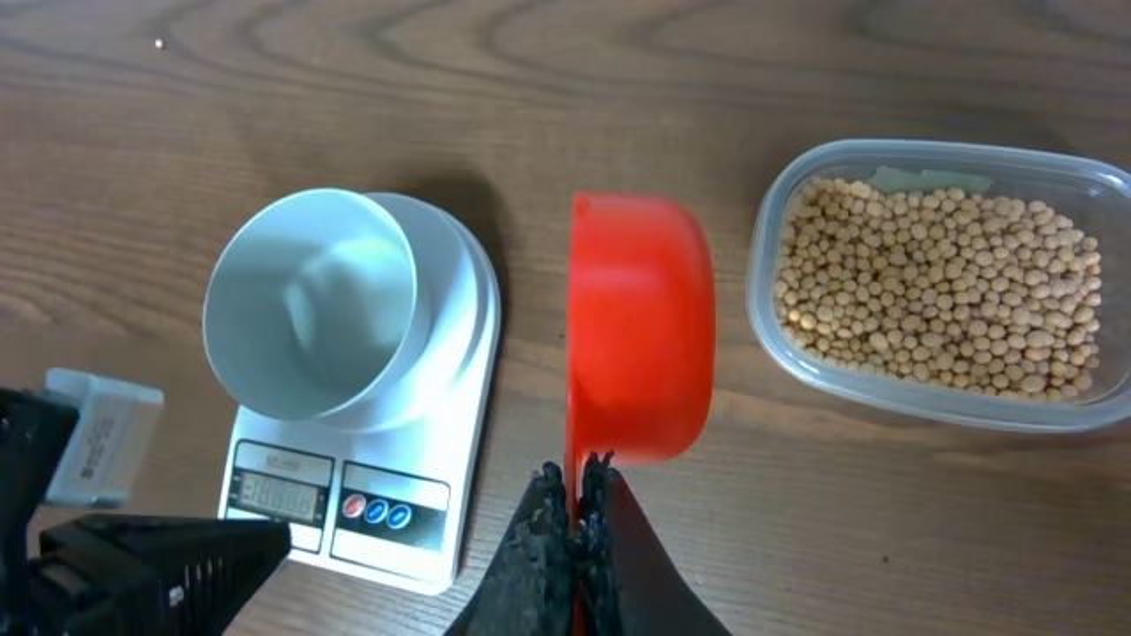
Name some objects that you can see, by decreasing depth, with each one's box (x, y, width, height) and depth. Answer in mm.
- white plastic bowl: [203, 189, 228, 231], 336 mm
- white kitchen scale: [219, 193, 281, 401], 324 mm
- clear plastic container: [748, 140, 383, 293], 244 mm

